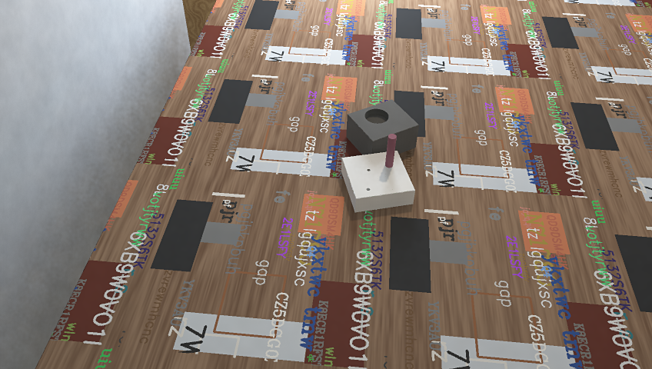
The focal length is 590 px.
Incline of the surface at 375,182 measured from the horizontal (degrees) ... 0
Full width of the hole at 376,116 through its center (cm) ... 3
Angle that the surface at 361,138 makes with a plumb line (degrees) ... 0
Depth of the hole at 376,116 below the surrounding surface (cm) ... 1
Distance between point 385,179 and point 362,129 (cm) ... 9
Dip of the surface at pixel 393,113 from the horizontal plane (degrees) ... 0
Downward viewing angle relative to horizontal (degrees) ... 44
